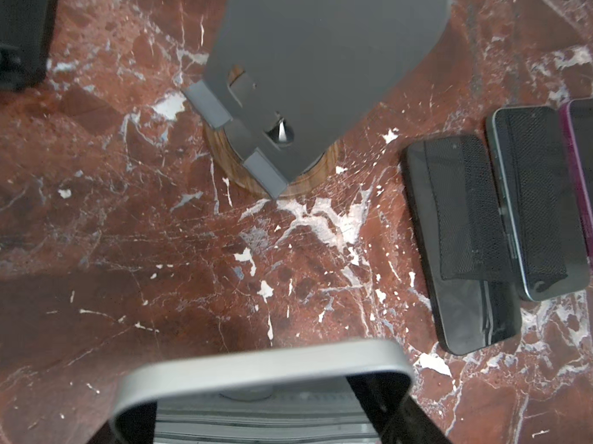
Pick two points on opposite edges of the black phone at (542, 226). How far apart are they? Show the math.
Actual size ≈ 14.6 cm
Edge pixels: (517, 107), (557, 295)
Size in the image = √((557 − 517)² + (295 − 107)²) = 192 px
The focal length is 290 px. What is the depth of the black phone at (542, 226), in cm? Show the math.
Depth = focal length × actual size / size in the image = 290 × 14.6 / 192 = 22.1 cm
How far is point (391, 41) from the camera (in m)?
0.09
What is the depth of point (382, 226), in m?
0.21
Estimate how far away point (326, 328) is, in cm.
19.0
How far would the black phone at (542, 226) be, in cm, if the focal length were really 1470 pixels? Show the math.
Depth = focal length × actual size / size in the image = 1470 × 14.6 / 192 = 111.8 cm
